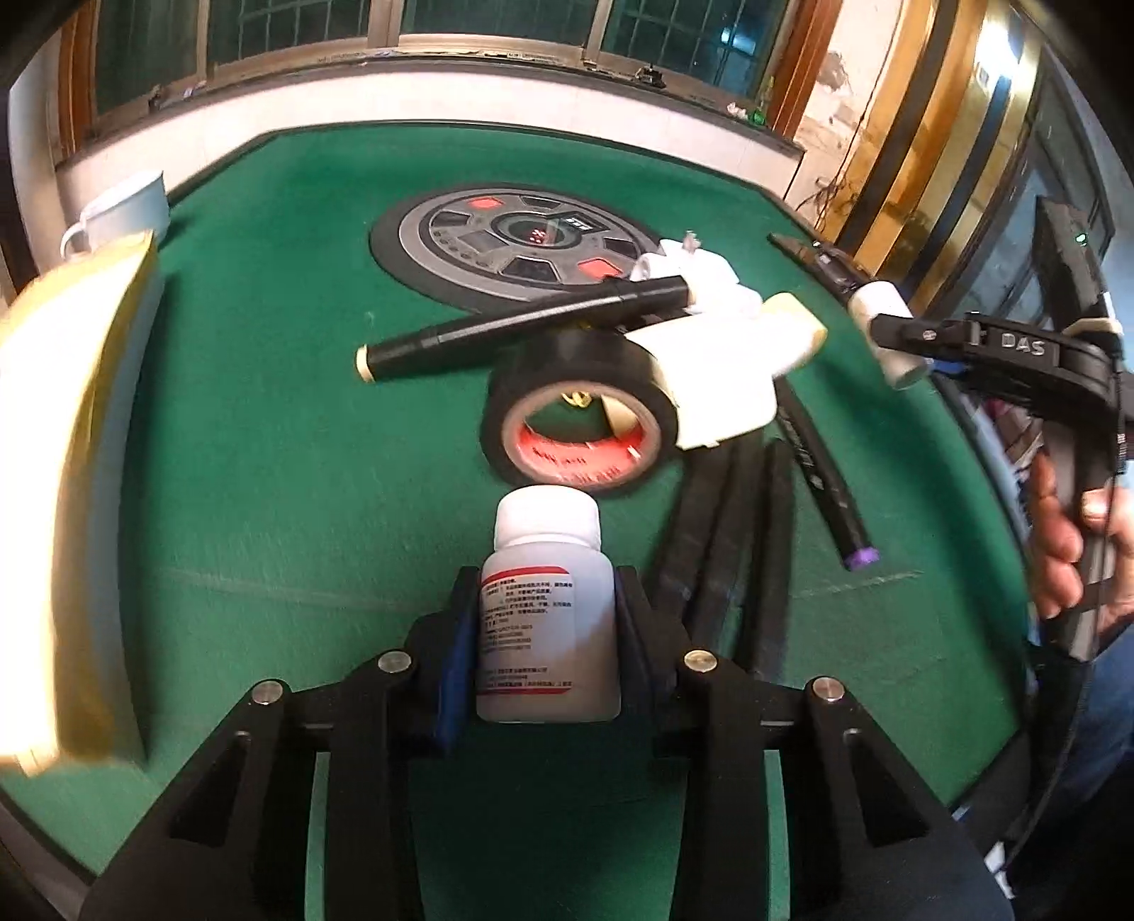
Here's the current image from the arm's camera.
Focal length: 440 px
- If depth keying removed only the more distant of the small white bottle at <548, 610> and the black tape roll, would the black tape roll stay in the picture?
= no
- If this photo were turned upside down, which would then appear lower in it: the small white bottle at <548, 610> or the black tape roll?
= the black tape roll
- Applying a synthetic depth-of-field filter focused right near the lens, which would lose more detail, the small white bottle at <548, 610> or the black tape roll?
= the black tape roll
